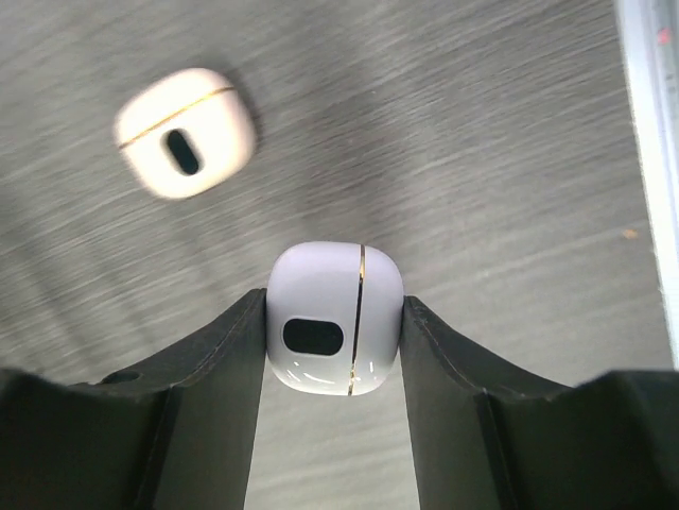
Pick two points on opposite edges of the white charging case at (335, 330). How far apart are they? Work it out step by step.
Physical size: about 4.9 cm
Edges: (335, 242), (335, 394)
Size in pixels = 394 - 242 = 152 px
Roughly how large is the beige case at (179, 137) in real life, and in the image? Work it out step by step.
Physical size: about 5.3 cm
Edges: (133, 169), (239, 98)
Size in pixels = sqrt((239 - 133)^2 + (169 - 98)^2) = 128 px
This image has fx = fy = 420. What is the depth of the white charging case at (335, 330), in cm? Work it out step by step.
Depth = focal length * physical size / size in pixels = 420 * 4.9 / 152 = 13.5 cm
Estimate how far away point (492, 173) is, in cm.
17.8
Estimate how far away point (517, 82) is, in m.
0.17
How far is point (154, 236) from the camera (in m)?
0.20
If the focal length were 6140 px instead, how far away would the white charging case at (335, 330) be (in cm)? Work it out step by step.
Depth = focal length * physical size / size in pixels = 6140 * 4.9 / 152 = 197.9 cm
